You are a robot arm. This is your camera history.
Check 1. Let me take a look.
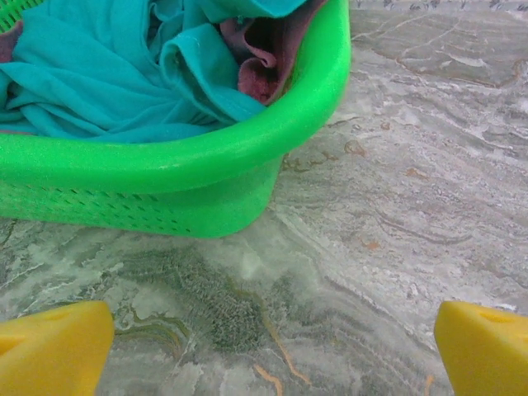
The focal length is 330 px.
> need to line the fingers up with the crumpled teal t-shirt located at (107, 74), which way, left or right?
Left.
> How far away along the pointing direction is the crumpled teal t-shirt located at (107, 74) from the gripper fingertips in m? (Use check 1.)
0.141 m.
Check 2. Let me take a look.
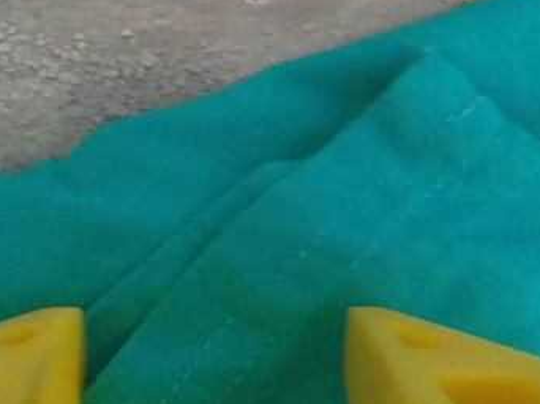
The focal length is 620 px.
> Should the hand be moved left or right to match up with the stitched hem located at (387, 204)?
Right.
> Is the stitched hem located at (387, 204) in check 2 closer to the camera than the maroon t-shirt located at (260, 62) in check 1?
Yes.
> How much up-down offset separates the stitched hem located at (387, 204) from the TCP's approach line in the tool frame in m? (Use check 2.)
0.018 m up.
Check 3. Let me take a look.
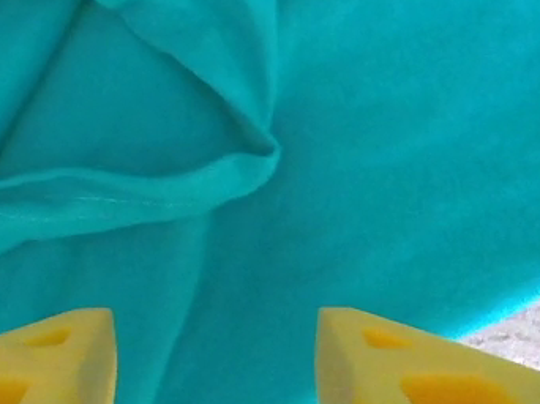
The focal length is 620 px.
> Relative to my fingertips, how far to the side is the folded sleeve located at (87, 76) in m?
0.033 m left.
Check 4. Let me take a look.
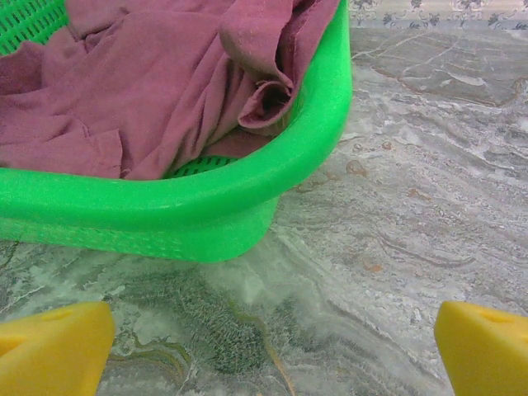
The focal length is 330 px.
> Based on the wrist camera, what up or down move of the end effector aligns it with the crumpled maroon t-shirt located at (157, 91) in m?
0.043 m up.
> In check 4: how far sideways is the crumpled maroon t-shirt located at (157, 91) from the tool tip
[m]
0.076 m left.
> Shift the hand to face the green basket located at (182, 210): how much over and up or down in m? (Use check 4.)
0.024 m left, then 0.031 m up.
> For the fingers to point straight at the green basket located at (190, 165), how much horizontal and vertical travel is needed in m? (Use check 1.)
0.022 m left, then 0.042 m up.
